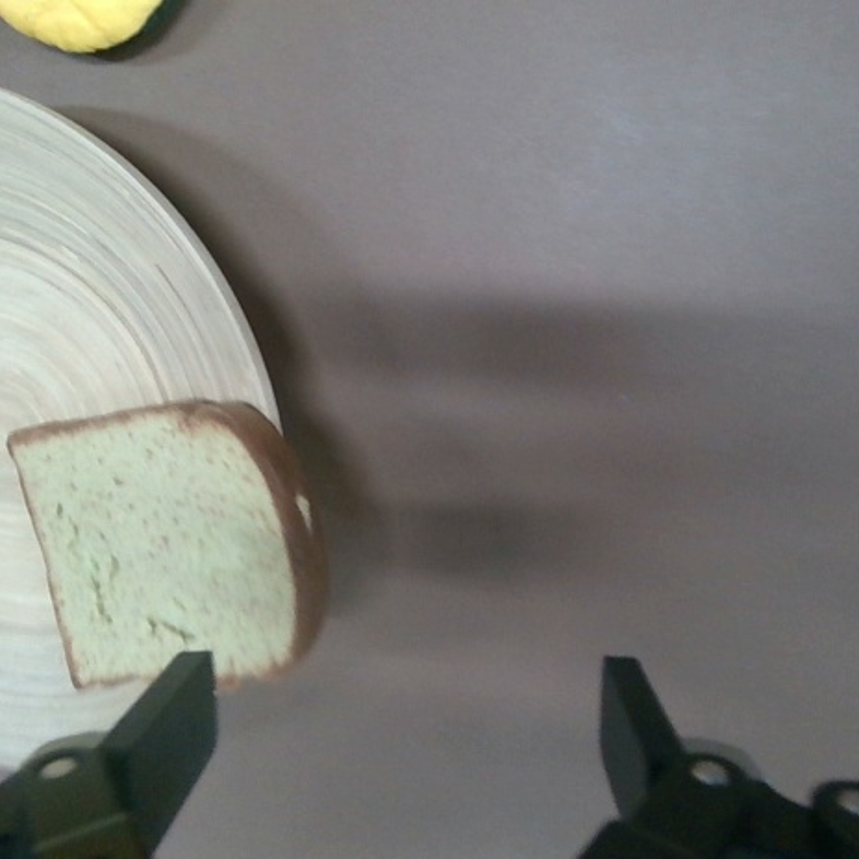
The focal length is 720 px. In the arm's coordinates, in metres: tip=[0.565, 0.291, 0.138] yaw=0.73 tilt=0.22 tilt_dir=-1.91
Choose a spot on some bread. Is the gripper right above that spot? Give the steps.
Bread: at (171, 511)
Spot straight below the gripper: (496, 490)
Gap right in the picture ≈ -0.118 m
Gap up in the picture ≈ 0.001 m
Picture right, in the arm's axes = (cos(yaw), sin(yaw)) = (cos(0.73), sin(0.73)) = (0.745, 0.667)
Picture up, in the arm's axes = (-sin(yaw), cos(yaw)) = (-0.667, 0.745)
Move = gap right × picture right + gap up × picture up = -0.118 × (0.745, 0.667) + 0.001 × (-0.667, 0.745) = (-0.089, -0.078) m
Goal = tip + move = (0.565, 0.291) + (-0.089, -0.078) = (0.476, 0.213) m
Length of the move = √((-0.089)² + (-0.078)²) = 0.118 m
Lined up (within 0.02 m)? 0.118 ≥ 0.02, so no
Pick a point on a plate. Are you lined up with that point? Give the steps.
Plate: at (39, 286)
Spot straight below the gripper: (496, 490)
Gap right in the picture ≈ -0.190 m
Gap up in the picture ≈ 0.084 m
Picture right, in the arm's axes = (cos(yaw), sin(yaw)) = (cos(0.73), sin(0.73)) = (0.745, 0.667)
Picture up, in the arm's axes = (-sin(yaw), cos(yaw)) = (-0.667, 0.745)
Move = gap right × picture right + gap up × picture up = -0.190 × (0.745, 0.667) + 0.084 × (-0.667, 0.745) = (-0.198, -0.064) m
Goal = tip + move = (0.565, 0.291) + (-0.198, -0.064) = (0.367, 0.227) m
Length of the move = √((-0.198)² + (-0.064)²) = 0.208 m
Lined up (within 0.02 m)? 0.208 ≥ 0.02, so no
